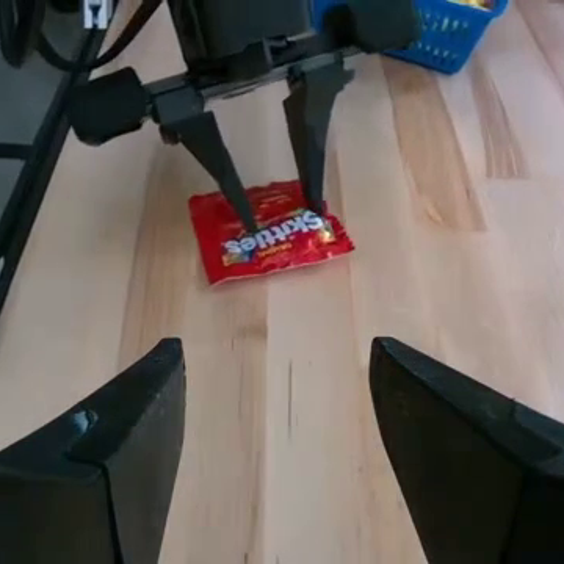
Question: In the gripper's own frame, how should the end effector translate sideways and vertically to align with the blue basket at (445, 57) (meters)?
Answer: right by 0.145 meters, up by 0.078 meters

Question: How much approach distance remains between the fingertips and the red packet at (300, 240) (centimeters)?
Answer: 18.2 centimeters

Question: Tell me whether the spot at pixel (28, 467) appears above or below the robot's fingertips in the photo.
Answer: below

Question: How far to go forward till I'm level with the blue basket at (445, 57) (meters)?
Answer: 0.333 meters

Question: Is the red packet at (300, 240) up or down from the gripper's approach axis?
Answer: down

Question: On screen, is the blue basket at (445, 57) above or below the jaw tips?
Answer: above

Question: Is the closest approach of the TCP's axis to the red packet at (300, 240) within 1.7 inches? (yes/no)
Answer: yes

